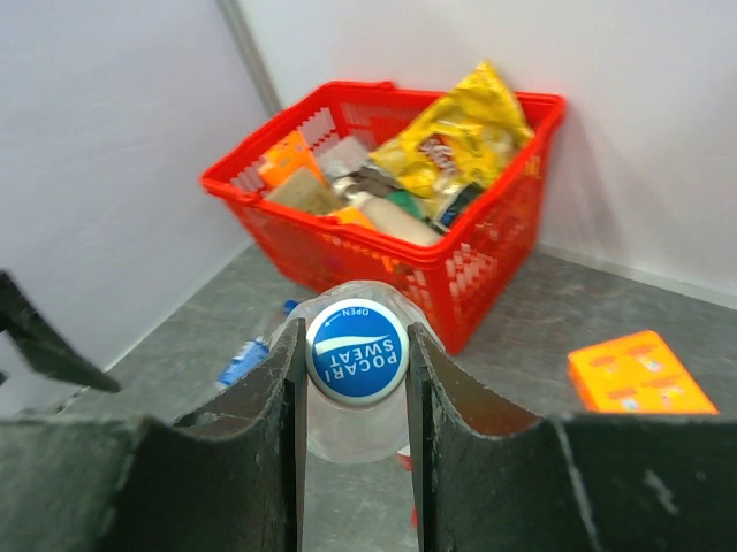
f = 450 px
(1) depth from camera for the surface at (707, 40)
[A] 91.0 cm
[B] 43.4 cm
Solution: B
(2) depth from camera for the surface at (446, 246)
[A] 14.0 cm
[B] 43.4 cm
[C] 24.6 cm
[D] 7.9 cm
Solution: B
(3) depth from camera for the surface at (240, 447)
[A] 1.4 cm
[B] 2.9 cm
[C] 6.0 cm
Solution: C
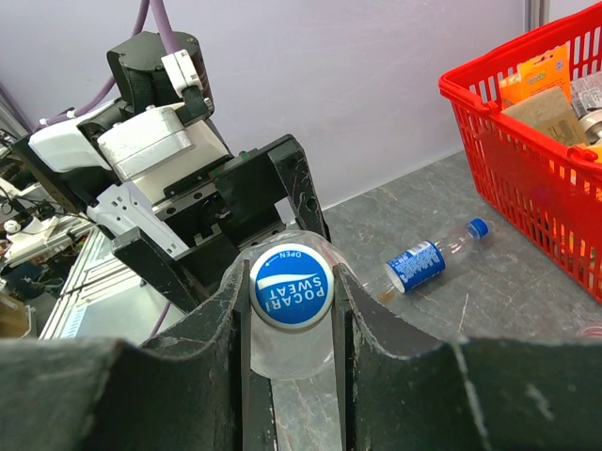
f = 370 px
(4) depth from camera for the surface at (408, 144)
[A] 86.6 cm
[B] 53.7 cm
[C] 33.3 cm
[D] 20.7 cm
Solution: A
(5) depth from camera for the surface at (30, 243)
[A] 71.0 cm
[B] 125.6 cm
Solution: B
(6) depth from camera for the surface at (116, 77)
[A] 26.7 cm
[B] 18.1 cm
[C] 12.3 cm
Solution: A
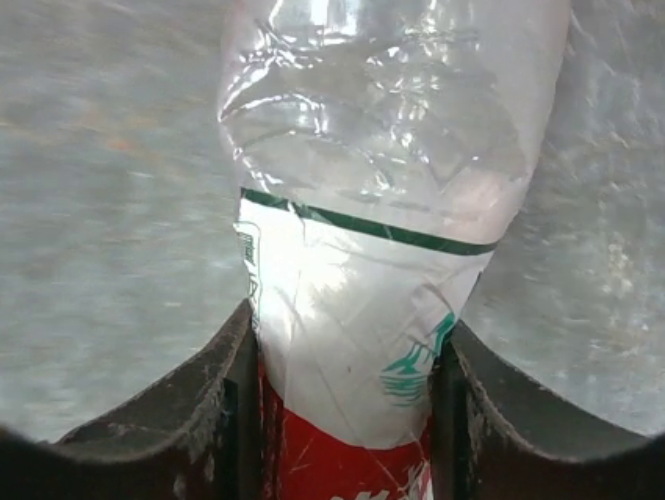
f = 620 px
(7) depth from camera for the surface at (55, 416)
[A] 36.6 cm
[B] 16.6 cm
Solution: A
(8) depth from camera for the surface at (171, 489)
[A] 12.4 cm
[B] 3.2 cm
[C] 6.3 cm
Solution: C
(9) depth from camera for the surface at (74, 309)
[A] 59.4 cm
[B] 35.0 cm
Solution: B
